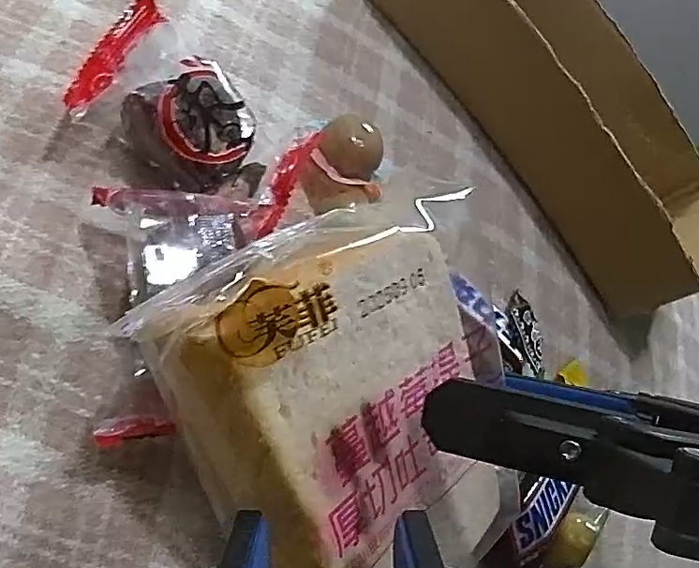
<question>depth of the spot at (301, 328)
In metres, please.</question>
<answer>Around 0.112 m</answer>
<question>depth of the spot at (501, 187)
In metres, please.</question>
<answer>Around 0.297 m</answer>
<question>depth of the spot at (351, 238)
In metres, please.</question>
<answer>Around 0.129 m</answer>
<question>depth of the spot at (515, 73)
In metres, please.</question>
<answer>Around 0.269 m</answer>
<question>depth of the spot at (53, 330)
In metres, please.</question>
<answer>Around 0.142 m</answer>
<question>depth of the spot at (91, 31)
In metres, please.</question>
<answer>Around 0.185 m</answer>
